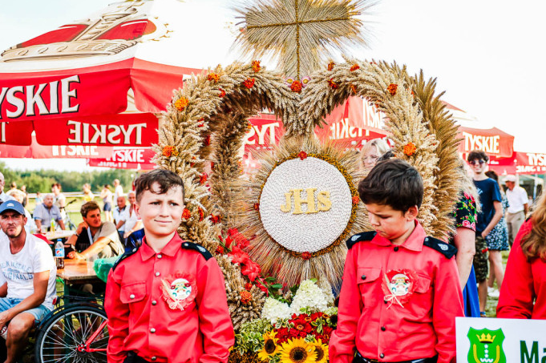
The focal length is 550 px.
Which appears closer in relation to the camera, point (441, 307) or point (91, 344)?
point (441, 307)

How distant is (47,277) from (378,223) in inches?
140

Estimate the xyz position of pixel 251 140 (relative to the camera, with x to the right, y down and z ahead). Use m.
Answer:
(-0.21, -0.40, 5.49)

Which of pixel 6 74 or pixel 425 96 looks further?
pixel 6 74

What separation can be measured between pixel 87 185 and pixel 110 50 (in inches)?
559

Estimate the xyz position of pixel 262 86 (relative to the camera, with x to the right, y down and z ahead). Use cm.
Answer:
(-5, -53, 311)

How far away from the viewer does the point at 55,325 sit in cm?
469

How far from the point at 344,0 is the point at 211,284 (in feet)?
5.91

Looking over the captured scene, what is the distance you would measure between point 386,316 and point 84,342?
11.5 ft

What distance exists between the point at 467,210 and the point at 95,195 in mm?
24180

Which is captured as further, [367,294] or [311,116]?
[311,116]

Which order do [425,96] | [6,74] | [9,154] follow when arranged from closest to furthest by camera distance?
[425,96] → [6,74] → [9,154]

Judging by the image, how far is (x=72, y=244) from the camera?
6.91m

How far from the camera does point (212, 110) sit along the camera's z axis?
3064mm

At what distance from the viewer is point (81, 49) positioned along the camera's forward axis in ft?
15.3

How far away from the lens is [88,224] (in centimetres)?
659

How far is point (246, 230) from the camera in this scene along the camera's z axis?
3.05 meters

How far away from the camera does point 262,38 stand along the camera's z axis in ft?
10.7

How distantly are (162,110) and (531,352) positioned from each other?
297 cm

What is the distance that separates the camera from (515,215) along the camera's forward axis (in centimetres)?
893

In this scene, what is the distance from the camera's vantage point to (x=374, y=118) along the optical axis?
396cm

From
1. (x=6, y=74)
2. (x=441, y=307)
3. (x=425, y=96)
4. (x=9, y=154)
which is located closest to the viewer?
(x=441, y=307)

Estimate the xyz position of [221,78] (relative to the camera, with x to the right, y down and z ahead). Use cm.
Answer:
(-28, -56, 310)
